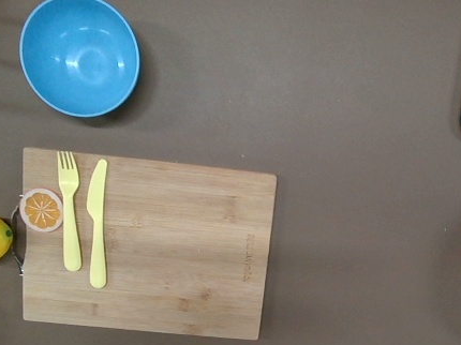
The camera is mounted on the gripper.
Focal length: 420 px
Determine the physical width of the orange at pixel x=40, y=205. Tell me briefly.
Around 2.2 in across.
